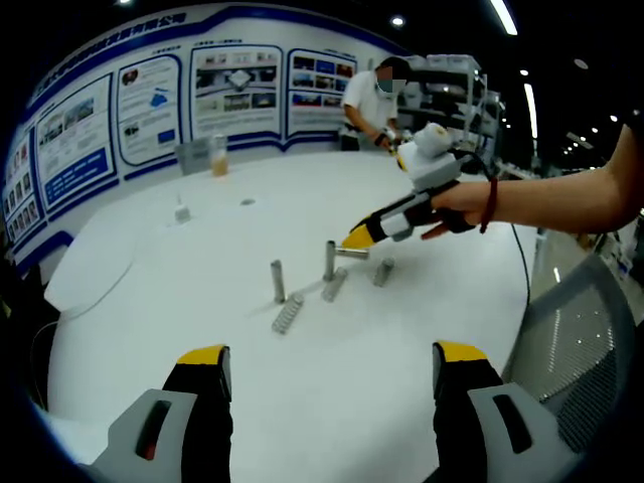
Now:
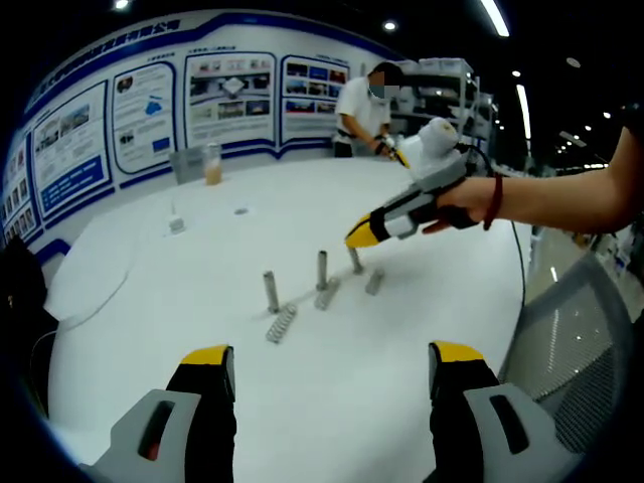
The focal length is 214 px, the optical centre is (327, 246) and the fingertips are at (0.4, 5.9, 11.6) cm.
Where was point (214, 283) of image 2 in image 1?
[219, 273]
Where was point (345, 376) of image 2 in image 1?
[351, 370]
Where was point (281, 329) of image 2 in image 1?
[287, 320]
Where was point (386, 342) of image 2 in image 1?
[392, 336]
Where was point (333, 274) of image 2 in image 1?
[341, 264]
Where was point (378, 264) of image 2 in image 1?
[386, 254]
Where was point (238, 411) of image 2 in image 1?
[238, 406]
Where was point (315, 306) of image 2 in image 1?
[322, 297]
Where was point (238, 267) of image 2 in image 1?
[244, 257]
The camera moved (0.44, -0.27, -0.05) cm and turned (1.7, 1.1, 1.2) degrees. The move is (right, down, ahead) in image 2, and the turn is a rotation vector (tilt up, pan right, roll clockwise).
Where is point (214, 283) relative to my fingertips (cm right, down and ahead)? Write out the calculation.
Match in image 1: (219, 273)
Lens distortion: too large to triangulate
Depth by eye ≈ 28.7 cm
Right of the camera ≈ -17.0 cm
Down from the camera ≈ 5.5 cm
Offset = (right, down, depth) - fingertips = (-17.0, 5.5, 28.7) - (0.4, 5.9, 11.6) = (-17.4, -0.4, 17.1) cm
Between the fingers? no
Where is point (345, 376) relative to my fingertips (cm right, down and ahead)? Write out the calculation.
Match in image 1: (351, 370)
Lens distortion: too large to triangulate
Depth by eye ≈ 18.1 cm
Right of the camera ≈ 1.8 cm
Down from the camera ≈ 12.8 cm
Offset = (right, down, depth) - fingertips = (1.8, 12.8, 18.1) - (0.4, 5.9, 11.6) = (1.4, 6.9, 6.5) cm
Between the fingers? no
